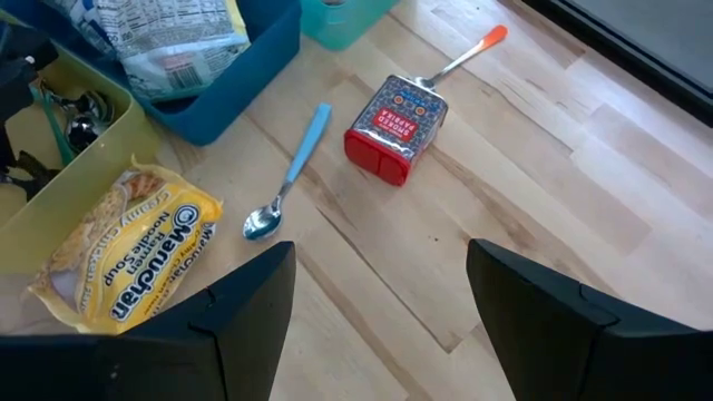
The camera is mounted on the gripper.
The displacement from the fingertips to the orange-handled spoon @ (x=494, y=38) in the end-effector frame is 15.0 cm to the right, 8.2 cm up and 36.1 cm forward.
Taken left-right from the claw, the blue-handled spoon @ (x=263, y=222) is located 9.1 cm to the left.
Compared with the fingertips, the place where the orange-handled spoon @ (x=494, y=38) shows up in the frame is higher.
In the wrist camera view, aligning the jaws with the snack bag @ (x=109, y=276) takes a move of 19.6 cm to the left and 9.6 cm down.
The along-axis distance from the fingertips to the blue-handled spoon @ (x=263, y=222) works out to 19.7 cm.
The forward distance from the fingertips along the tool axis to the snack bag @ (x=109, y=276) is 13.7 cm.
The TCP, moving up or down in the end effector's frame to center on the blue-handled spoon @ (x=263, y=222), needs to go 7.7 cm down.
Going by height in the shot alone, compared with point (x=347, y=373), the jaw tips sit higher.
